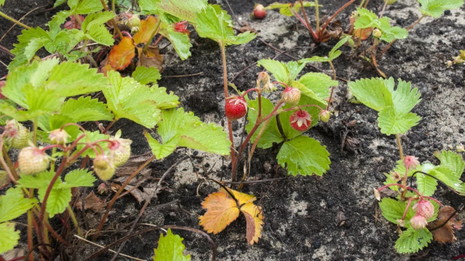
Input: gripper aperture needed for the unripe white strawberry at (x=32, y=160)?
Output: ~0.014 meters
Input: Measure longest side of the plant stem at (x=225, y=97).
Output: ~0.093 meters
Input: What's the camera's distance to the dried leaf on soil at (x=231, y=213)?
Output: ~0.336 meters
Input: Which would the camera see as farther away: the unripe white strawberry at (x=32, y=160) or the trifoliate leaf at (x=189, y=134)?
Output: The trifoliate leaf
